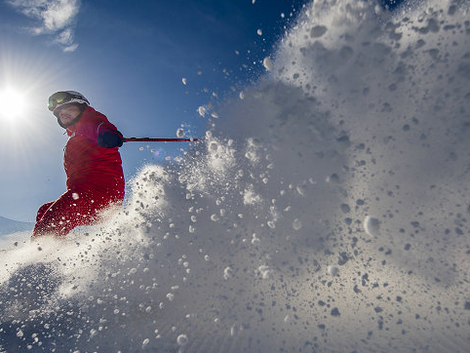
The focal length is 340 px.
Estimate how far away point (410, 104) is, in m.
1.142
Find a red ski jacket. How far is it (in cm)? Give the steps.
Pixel: (94, 157)
Endpoints: (87, 106), (101, 195)
Size in pixels = √((101 − 87)² + (195 − 106)²) = 90 px
Real size ≈ 63.8 cm
Depth = focal length × real size ÷ size in pixels = 340 × 63.8 ÷ 90 = 241.0 cm
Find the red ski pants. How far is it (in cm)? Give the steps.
Pixel: (69, 213)
Endpoints: (33, 228), (120, 198)
Size in pixels = √((120 − 33)² + (228 − 198)²) = 92 px
Real size ≈ 56.8 cm
Depth = focal length × real size ÷ size in pixels = 340 × 56.8 ÷ 92 = 209.9 cm
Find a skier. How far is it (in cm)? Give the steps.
Pixel: (84, 167)
Endpoints: (64, 235), (88, 100)
Size in pixels = √((88 − 64)² + (235 − 100)²) = 137 px
Real size ≈ 95.2 cm
Depth = focal length × real size ÷ size in pixels = 340 × 95.2 ÷ 137 = 236.3 cm
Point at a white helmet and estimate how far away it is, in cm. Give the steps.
Pixel: (65, 98)
Endpoints: (49, 100), (88, 99)
Size in pixels = √((88 − 49)² + (100 − 99)²) = 39 px
Real size ≈ 29.7 cm
Depth = focal length × real size ÷ size in pixels = 340 × 29.7 ÷ 39 = 258.9 cm
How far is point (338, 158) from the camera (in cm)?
119.4
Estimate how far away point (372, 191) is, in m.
1.145
